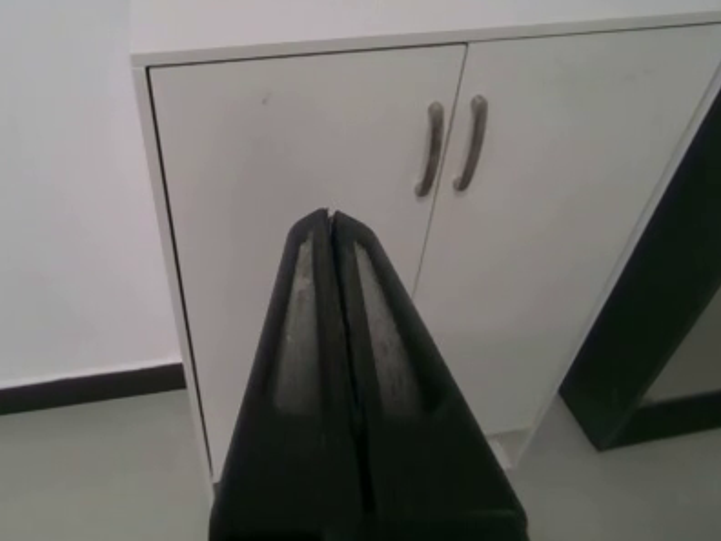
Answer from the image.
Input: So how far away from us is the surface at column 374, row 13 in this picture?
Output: About 47 cm.
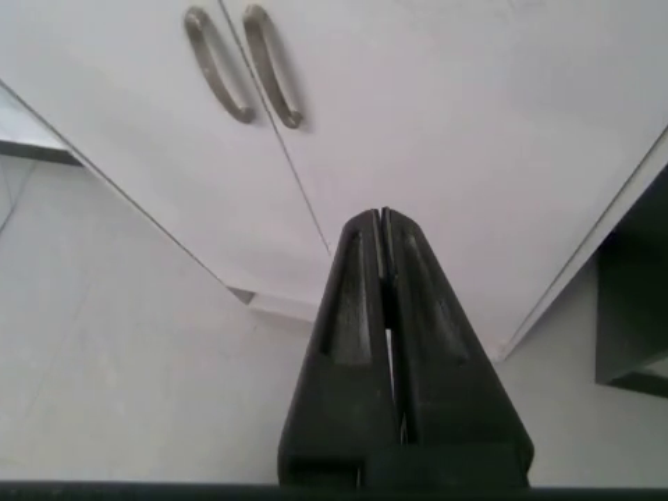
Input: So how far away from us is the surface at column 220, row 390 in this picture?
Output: About 94 cm.
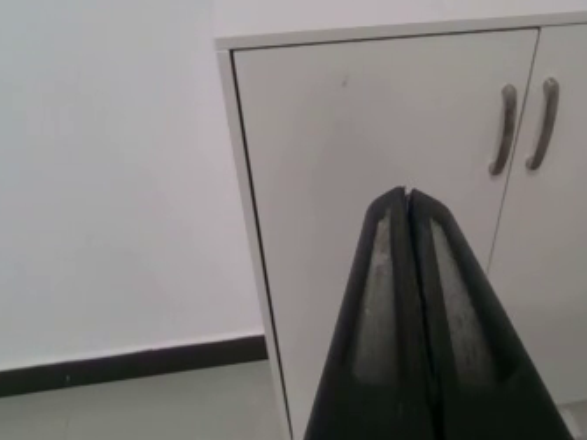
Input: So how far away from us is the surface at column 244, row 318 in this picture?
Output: About 105 cm.
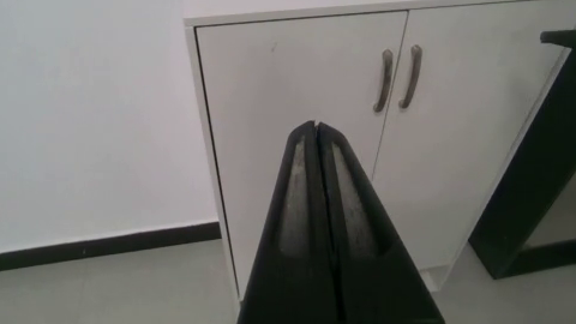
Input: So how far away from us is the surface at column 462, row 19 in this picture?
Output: About 47 cm.
